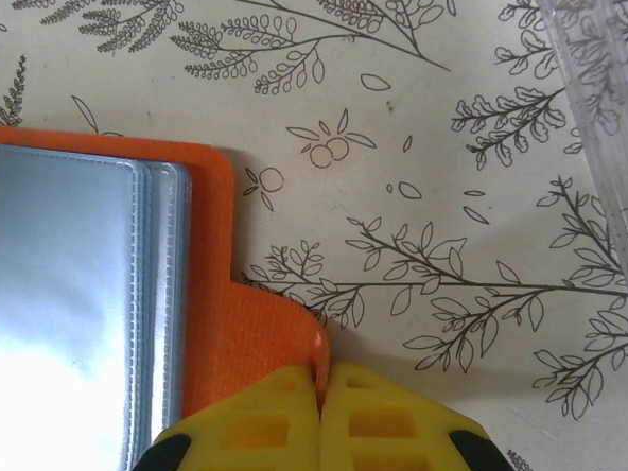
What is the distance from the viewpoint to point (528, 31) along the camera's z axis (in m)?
0.08

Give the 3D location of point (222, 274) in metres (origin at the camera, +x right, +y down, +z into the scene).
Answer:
(-0.022, 0.009, 0.098)

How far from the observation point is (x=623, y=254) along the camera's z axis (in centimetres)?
7.8

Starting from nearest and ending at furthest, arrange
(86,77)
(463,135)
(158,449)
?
(158,449), (463,135), (86,77)

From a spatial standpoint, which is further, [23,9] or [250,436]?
[23,9]

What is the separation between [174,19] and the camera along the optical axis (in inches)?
3.77

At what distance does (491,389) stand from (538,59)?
67mm

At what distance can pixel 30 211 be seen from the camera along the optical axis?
101 mm

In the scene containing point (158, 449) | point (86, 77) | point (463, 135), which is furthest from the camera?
point (86, 77)

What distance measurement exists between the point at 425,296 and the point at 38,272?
0.09 m

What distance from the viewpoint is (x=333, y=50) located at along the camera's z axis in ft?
0.28

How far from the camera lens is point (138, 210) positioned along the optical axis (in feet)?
0.30

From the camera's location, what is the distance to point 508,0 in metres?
0.08

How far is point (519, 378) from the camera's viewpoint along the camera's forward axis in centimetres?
8.6

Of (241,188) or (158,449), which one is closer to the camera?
(158,449)

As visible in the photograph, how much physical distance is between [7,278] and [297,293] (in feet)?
0.25

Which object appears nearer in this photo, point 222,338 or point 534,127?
point 534,127

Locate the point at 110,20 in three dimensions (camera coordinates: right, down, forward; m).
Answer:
(-0.050, -0.053, 0.100)

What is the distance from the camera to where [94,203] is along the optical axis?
0.310ft

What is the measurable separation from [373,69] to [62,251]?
8.4 centimetres

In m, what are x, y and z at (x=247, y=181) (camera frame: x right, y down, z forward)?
(-0.015, -0.012, 0.096)

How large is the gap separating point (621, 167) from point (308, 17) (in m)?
0.07

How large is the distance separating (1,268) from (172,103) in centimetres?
6.3
